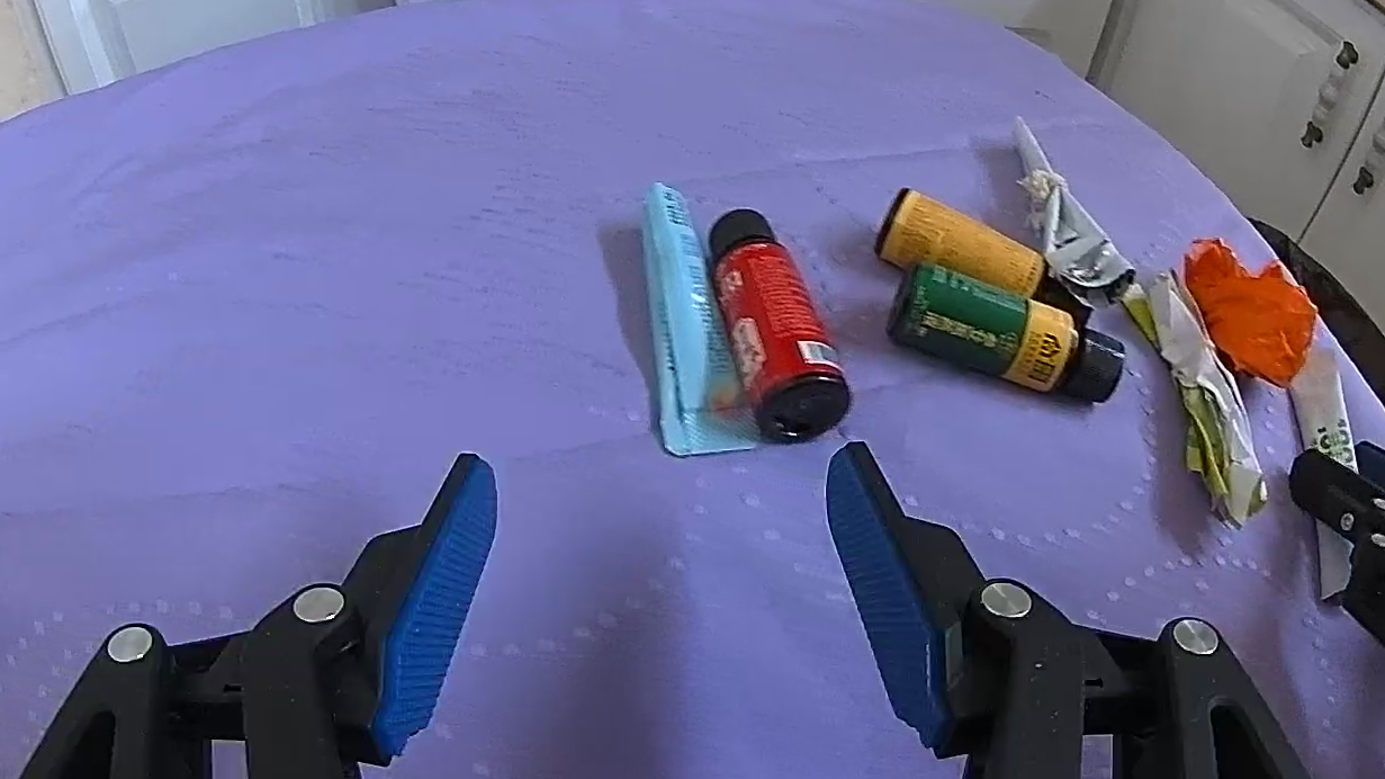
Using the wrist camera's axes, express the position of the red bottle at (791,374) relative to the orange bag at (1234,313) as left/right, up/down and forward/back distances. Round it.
Left by 0.15 m; down by 0.01 m; back by 0.01 m.
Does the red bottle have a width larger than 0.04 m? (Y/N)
N.
